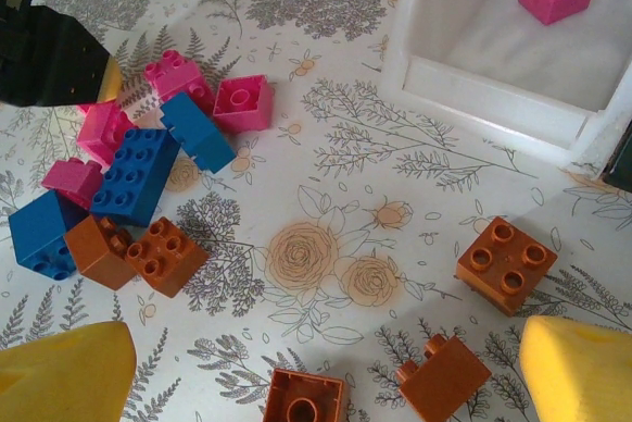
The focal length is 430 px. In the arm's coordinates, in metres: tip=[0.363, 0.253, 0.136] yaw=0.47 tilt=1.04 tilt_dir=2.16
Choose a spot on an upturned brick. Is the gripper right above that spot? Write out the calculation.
Upturned brick: at (301, 409)
Where the gripper would land: (383, 402)
Error right in the picture ≈ -0.034 m
Error up in the picture ≈ -0.003 m
Picture right, in the arm's axes = (cos(yaw), sin(yaw)) = (cos(0.47), sin(0.47)) = (0.892, 0.453)
Picture up, in the arm's axes = (-sin(yaw), cos(yaw)) = (-0.453, 0.892)
Move = error right · picture right + error up · picture up = -0.034 · (0.892, 0.453) + (-0.003) · (-0.453, 0.892) = (-0.029, -0.018) m
Goal = tip + move = (0.363, 0.253) + (-0.029, -0.018) = (0.334, 0.235) m
Length of the move = √((-0.029)² + (-0.018)²) = 0.034 m
Lined up (within 0.02 m)? 0.034 ≥ 0.02, so no
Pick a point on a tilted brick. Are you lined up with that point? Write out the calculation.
Tilted brick: at (442, 380)
Where the gripper would land: (383, 402)
Error right in the picture ≈ 0.026 m
Error up in the picture ≈ 0.003 m
Picture right, in the arm's axes = (cos(yaw), sin(yaw)) = (cos(0.47), sin(0.47)) = (0.892, 0.453)
Picture up, in the arm's axes = (-sin(yaw), cos(yaw)) = (-0.453, 0.892)
Move = error right · picture right + error up · picture up = 0.026 · (0.892, 0.453) + 0.003 · (-0.453, 0.892) = (0.022, 0.014) m
Goal = tip + move = (0.363, 0.253) + (0.022, 0.014) = (0.385, 0.267) m
Length of the move = √(0.022² + 0.014²) = 0.026 m
Lined up (within 0.02 m)? 0.026 ≥ 0.02, so no
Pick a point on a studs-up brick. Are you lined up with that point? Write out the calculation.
Studs-up brick: at (506, 265)
Where the gripper would land: (383, 402)
Error right in the picture ≈ 0.062 m
Error up in the picture ≈ 0.049 m
Picture right, in the arm's axes = (cos(yaw), sin(yaw)) = (cos(0.47), sin(0.47)) = (0.892, 0.453)
Picture up, in the arm's axes = (-sin(yaw), cos(yaw)) = (-0.453, 0.892)
Move = error right · picture right + error up · picture up = 0.062 · (0.892, 0.453) + 0.049 · (-0.453, 0.892) = (0.033, 0.072) m
Goal = tip + move = (0.363, 0.253) + (0.033, 0.072) = (0.396, 0.325) m
Length of the move = √(0.033² + 0.072²) = 0.079 m
Lined up (within 0.02 m)? 0.079 ≥ 0.02, so no
